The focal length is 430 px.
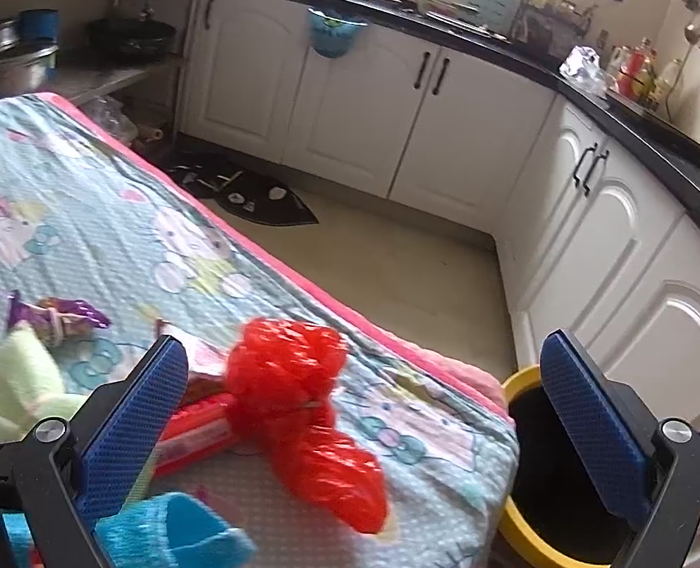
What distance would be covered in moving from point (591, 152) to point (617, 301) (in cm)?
42.7

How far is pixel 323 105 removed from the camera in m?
1.366

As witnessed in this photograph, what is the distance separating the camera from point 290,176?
1565 mm

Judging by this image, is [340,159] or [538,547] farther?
[340,159]

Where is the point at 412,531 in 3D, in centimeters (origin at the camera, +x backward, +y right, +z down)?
(-24.4, 3.8, 16.0)

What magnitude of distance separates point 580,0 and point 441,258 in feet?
4.224

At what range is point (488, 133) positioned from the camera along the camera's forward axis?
1328 millimetres

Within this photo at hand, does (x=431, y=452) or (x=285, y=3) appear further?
(x=285, y=3)

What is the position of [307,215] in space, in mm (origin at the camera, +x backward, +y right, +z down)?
(-1500, -148, -236)

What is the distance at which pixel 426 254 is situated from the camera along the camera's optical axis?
1.518m

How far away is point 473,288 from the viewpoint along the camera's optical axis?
1.438 metres

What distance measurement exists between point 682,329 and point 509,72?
1008 mm

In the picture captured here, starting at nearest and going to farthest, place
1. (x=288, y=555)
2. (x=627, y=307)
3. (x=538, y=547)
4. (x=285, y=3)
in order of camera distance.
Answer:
(x=288, y=555)
(x=538, y=547)
(x=627, y=307)
(x=285, y=3)

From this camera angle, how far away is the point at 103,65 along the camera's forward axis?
1039 millimetres

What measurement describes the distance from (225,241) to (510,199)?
128.7 cm

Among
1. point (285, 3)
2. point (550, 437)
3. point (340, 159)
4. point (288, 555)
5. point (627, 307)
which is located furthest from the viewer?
point (340, 159)

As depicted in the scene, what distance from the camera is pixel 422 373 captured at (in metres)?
0.345

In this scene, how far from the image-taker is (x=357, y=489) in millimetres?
218

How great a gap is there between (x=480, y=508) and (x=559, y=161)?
1.115 metres

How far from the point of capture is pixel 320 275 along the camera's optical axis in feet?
4.261

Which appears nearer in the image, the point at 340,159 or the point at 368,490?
the point at 368,490

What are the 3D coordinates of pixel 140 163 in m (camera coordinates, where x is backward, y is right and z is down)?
(-0.459, -0.250, -0.136)

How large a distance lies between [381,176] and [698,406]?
1.262 meters
